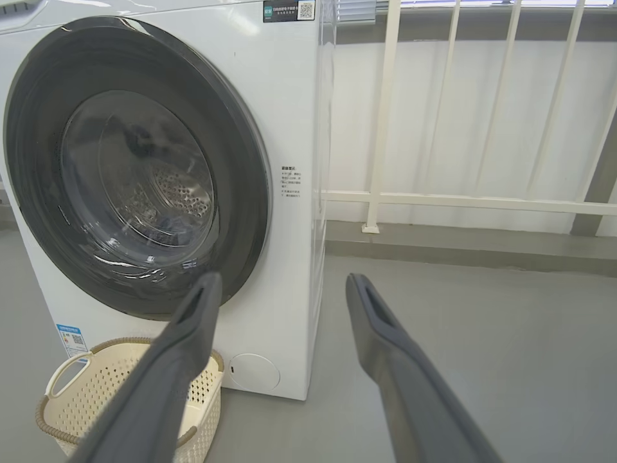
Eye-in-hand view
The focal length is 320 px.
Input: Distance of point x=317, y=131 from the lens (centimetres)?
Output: 44.0 centimetres.
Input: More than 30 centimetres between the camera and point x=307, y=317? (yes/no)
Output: Yes.
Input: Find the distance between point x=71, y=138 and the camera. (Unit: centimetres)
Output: 48.2 centimetres.
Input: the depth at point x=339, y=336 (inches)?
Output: 32.9 inches.
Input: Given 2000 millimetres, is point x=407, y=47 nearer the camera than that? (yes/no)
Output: Yes.
